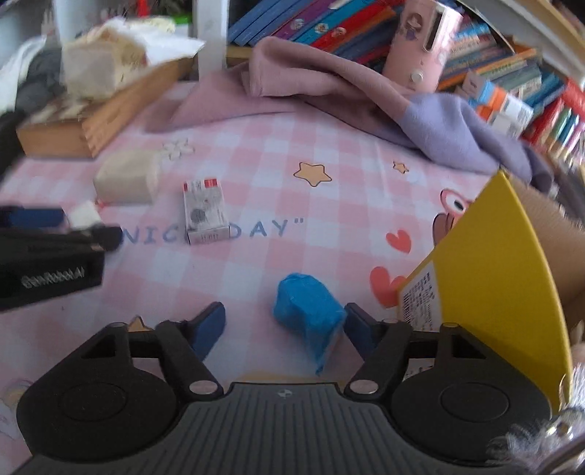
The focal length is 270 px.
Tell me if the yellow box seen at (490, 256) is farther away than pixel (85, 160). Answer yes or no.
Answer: no
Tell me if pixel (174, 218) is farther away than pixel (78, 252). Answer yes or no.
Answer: yes
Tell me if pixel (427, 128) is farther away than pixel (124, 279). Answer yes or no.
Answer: yes
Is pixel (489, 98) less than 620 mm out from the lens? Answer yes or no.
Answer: yes
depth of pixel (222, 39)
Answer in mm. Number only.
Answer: 313
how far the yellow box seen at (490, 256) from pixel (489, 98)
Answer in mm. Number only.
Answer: 395
